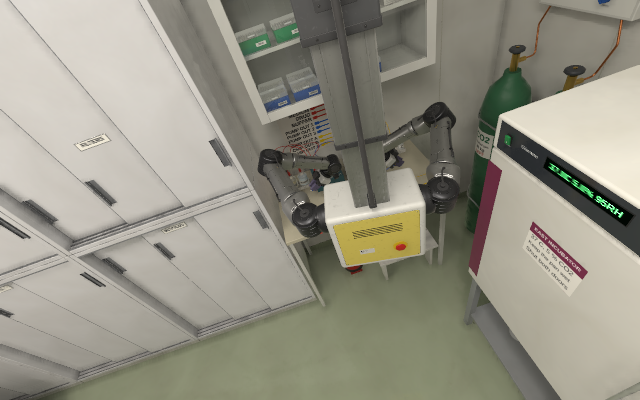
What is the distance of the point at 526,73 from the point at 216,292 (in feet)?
6.99

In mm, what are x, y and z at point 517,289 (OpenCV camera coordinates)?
(680, 308, 1001)

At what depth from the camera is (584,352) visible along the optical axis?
78.7 centimetres

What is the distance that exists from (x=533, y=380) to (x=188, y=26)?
7.187 ft

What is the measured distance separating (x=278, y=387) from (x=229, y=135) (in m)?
1.52

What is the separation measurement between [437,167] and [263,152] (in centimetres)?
70.4

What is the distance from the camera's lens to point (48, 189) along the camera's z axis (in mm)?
1158

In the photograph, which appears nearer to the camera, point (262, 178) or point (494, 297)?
point (494, 297)

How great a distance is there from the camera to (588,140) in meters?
0.65

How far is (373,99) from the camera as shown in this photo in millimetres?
636

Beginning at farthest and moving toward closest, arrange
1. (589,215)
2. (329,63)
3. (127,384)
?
(127,384)
(589,215)
(329,63)

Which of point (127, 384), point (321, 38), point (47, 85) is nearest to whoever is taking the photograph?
point (321, 38)

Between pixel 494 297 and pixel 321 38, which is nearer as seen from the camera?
pixel 321 38

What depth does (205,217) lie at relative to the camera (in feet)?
4.50

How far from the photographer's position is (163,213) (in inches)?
51.98

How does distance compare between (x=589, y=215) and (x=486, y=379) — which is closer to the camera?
(x=589, y=215)

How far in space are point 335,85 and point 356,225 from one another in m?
0.43

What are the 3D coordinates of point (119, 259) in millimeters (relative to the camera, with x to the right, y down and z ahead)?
(-1024, 304, 1483)

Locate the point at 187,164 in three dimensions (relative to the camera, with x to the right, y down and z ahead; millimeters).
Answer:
(-535, -143, 1173)

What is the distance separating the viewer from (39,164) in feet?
3.57

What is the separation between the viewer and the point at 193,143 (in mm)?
1122

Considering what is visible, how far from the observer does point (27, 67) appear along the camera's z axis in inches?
34.38

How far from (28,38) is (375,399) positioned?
2086 mm
